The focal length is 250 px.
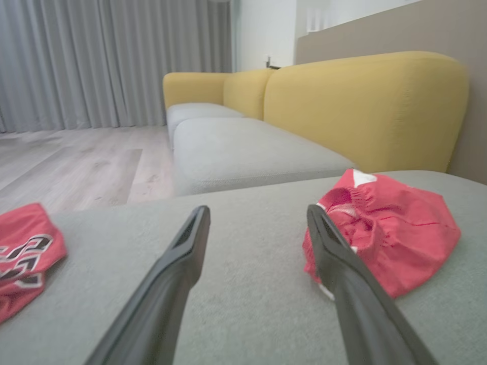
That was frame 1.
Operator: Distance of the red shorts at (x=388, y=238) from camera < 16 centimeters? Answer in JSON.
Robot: {"result": false}
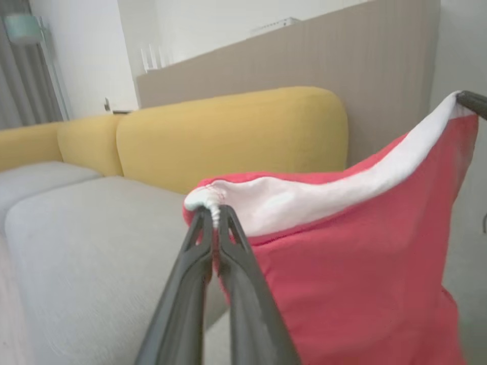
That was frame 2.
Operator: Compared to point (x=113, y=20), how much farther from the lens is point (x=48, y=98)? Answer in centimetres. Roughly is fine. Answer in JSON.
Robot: {"result_cm": 115}
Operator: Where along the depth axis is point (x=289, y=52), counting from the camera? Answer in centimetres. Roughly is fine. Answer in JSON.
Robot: {"result_cm": 91}
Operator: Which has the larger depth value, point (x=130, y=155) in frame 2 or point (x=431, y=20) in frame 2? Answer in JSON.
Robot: {"result": "point (x=130, y=155) in frame 2"}
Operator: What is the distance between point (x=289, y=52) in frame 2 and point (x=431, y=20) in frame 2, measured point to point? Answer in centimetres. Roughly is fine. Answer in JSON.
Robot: {"result_cm": 40}
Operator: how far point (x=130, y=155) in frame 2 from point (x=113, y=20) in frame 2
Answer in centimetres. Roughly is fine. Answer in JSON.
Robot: {"result_cm": 97}
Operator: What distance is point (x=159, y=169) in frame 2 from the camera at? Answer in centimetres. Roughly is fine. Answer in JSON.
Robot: {"result_cm": 111}
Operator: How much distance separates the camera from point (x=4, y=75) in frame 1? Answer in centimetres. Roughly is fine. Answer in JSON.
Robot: {"result_cm": 287}
